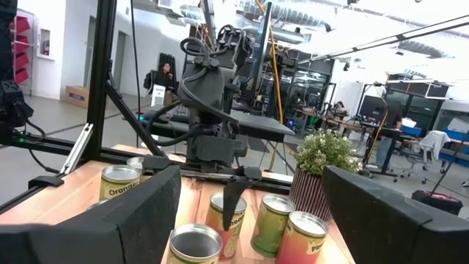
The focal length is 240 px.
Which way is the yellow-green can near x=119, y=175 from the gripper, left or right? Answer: Left.
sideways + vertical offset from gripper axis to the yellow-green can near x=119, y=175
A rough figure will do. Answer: Left 22 centimeters, down 17 centimeters.
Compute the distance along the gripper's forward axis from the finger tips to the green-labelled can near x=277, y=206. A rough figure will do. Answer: 27 centimeters.
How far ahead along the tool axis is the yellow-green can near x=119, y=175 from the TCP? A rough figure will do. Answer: 27 centimeters.
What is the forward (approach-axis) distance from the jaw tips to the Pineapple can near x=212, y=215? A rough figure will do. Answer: 23 centimeters.
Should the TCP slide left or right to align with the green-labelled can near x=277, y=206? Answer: Right.
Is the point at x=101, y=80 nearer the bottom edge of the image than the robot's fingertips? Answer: No.
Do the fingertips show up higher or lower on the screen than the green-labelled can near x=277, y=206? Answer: Higher.
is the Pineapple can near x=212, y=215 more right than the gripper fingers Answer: No.
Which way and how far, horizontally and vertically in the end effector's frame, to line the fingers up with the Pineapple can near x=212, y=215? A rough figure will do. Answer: Left 5 centimeters, down 22 centimeters.
